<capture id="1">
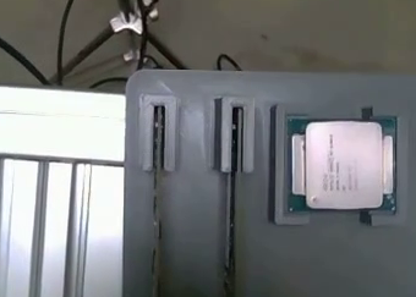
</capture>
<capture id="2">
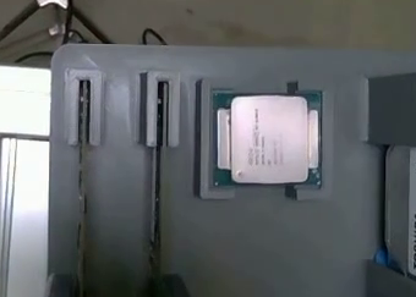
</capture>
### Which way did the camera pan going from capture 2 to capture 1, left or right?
Left.

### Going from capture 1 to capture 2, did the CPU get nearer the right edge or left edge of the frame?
Left edge.

